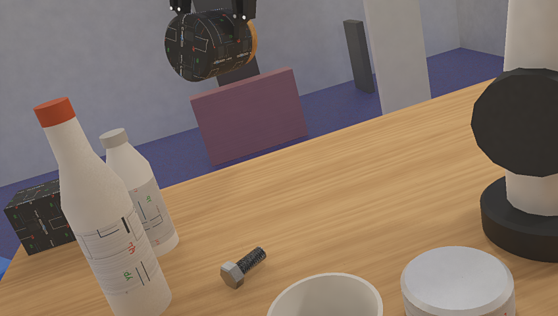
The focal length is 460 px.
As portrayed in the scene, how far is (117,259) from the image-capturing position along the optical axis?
43.7 centimetres

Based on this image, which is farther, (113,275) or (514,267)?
(113,275)

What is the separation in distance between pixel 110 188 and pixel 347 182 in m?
0.323

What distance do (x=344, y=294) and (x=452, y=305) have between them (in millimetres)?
80

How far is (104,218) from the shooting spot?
0.422 m

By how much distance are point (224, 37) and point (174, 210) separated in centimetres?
26.4

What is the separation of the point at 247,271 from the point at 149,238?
15.0cm

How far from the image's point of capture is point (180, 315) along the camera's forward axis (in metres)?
0.465

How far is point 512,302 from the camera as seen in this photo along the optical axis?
0.346 m

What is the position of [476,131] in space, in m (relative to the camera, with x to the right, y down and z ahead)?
(0.170, -0.022, 0.399)

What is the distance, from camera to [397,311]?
39.7 cm

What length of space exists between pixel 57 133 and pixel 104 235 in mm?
100

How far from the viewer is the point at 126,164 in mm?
538

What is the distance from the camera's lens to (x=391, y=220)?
20.58 inches

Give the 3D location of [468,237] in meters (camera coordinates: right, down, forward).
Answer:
(0.189, 0.079, 0.463)

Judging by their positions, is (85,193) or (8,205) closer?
(85,193)

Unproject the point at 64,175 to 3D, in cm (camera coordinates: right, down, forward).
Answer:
(-19.2, 1.6, 41.5)

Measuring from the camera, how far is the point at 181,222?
64.8 centimetres

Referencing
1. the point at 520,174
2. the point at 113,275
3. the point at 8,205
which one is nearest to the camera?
the point at 520,174

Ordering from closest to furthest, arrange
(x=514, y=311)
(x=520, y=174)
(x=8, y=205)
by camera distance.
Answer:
1. (x=514, y=311)
2. (x=520, y=174)
3. (x=8, y=205)

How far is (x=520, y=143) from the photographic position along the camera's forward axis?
37.8cm

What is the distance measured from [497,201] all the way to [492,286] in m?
0.122

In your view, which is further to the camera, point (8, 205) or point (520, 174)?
point (8, 205)
